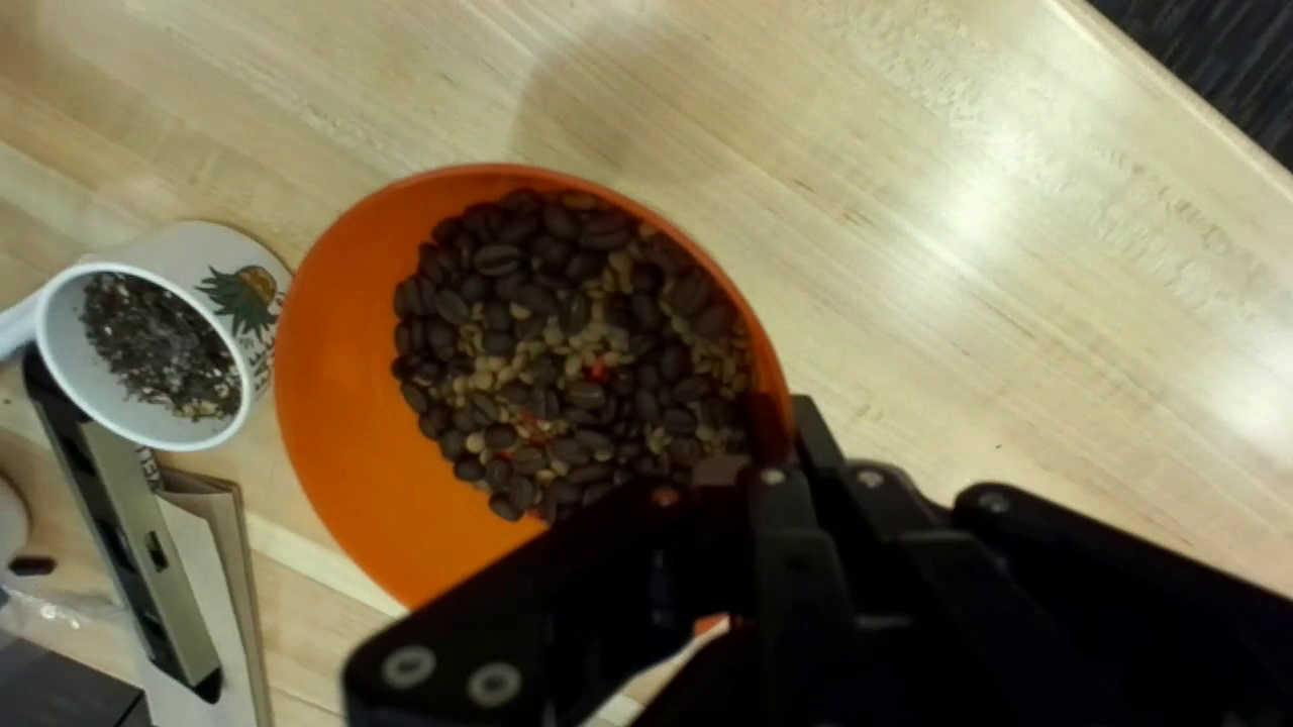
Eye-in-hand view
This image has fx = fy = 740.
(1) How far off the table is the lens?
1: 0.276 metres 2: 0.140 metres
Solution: 1
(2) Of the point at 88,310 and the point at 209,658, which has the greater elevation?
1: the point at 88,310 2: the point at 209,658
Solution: 1
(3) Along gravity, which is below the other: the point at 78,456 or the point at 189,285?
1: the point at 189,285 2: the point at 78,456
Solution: 2
